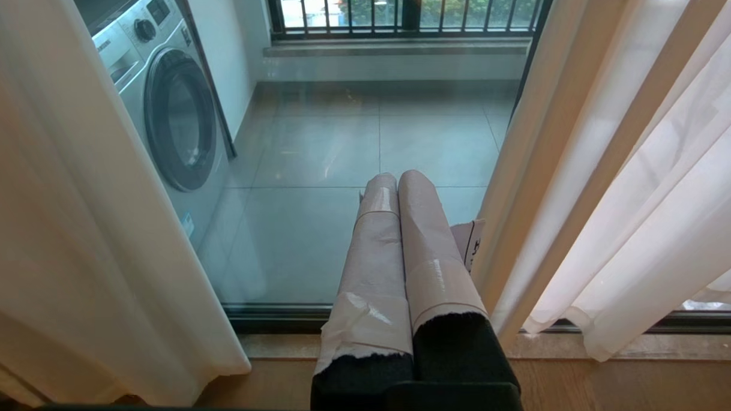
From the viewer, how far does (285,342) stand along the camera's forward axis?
118.3cm

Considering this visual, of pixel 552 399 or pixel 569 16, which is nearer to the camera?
pixel 569 16

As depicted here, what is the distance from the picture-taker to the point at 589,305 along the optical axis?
116.8 cm

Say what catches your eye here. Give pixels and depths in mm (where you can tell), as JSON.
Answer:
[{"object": "floor", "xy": [610, 381], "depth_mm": 1155}, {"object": "door", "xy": [352, 172]}, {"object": "washer", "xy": [172, 112]}]

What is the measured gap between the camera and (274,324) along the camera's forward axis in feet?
3.894

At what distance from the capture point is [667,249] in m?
0.888

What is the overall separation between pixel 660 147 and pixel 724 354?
101.9cm

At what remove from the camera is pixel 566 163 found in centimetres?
49.6

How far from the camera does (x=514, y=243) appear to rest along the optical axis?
58.6cm

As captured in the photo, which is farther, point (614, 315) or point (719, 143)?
point (614, 315)

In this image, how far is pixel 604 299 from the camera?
44.18 inches

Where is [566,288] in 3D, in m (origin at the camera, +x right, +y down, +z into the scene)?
(0.514, 0.213, 0.987)

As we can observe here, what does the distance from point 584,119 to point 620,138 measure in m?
0.076

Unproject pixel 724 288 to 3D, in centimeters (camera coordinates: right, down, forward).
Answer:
(114.8, 26.6, 123.2)

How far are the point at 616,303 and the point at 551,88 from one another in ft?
3.035

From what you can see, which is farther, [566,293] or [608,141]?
[566,293]

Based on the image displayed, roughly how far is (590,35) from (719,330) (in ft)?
4.654

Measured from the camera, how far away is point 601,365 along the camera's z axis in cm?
119.3
